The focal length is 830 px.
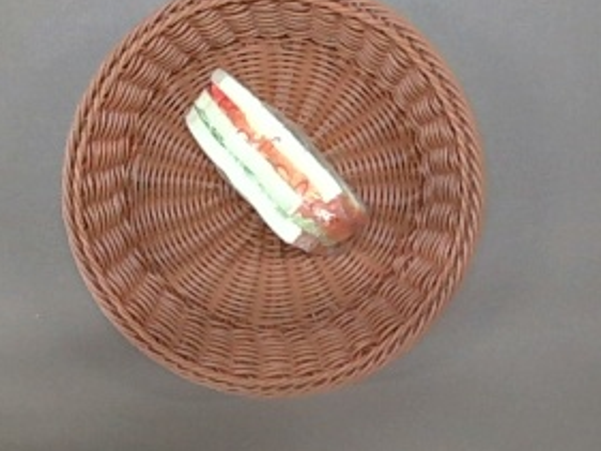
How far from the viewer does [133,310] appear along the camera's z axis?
59.9 cm

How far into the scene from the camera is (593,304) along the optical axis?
652mm

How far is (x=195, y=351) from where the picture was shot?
23.89 inches

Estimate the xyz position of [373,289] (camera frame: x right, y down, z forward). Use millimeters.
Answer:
(54, 49, 626)

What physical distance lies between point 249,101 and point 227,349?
0.186 metres

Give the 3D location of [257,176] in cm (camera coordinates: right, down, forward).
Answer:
(-2.8, -3.1, 52.8)

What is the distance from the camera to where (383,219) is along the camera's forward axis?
2.049 ft

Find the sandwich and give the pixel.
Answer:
[270,161]

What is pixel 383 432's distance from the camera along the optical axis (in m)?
0.660

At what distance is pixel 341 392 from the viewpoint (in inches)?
25.80

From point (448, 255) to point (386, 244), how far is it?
0.176ft

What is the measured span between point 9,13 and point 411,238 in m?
0.342

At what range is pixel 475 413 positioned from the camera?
2.165ft

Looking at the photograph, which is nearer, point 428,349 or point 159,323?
point 159,323

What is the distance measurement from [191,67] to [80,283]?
18.7cm

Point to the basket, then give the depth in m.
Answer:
(131, 268), 0.614 m

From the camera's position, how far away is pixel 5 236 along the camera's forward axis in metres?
0.633
